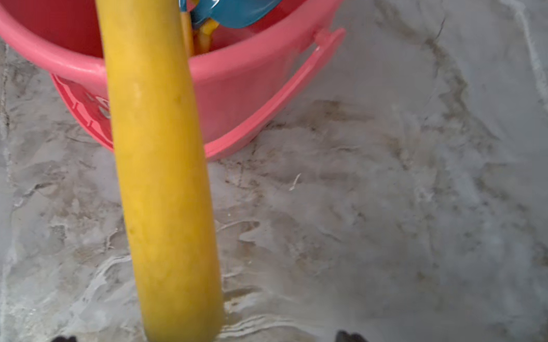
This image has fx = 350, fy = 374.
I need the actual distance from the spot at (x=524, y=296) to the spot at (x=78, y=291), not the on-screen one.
0.350 m
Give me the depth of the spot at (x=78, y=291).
0.267 m
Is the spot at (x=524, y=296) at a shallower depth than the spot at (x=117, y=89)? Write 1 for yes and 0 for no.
0
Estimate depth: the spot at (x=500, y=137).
0.353 m
